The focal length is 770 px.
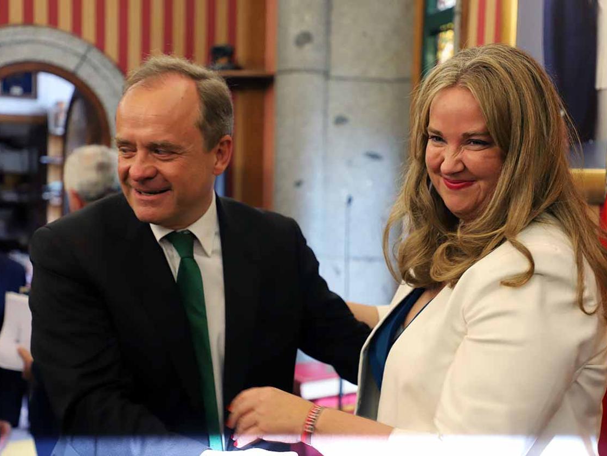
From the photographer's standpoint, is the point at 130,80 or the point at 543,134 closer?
the point at 543,134

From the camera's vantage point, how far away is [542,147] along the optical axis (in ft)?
4.39

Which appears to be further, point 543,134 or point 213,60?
point 213,60

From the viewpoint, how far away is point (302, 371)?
12.5ft

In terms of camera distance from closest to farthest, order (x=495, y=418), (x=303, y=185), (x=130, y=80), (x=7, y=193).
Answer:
(x=495, y=418) < (x=130, y=80) < (x=303, y=185) < (x=7, y=193)

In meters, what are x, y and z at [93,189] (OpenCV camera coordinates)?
(-0.83, -0.15, 3.05)

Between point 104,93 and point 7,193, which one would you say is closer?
point 104,93

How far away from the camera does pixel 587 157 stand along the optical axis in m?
2.31

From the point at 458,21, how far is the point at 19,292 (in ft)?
8.68

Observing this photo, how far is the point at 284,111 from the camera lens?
17.2 ft

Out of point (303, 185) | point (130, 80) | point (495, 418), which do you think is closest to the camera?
point (495, 418)

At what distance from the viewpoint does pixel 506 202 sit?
137 centimetres

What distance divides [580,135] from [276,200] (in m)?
3.07

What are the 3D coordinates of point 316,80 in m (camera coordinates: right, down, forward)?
(0.09, -0.99, 5.15)

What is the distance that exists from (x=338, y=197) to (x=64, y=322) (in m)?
3.75

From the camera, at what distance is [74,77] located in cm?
567

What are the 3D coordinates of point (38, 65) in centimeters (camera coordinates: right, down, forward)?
(-193, -118, 561)

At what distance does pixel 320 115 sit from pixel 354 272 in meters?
1.08

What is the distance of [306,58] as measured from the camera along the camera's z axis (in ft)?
17.0

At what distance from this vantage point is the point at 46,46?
560 centimetres

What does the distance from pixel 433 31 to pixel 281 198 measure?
4.94 ft

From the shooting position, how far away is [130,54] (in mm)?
5799

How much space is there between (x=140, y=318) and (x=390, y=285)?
3887mm
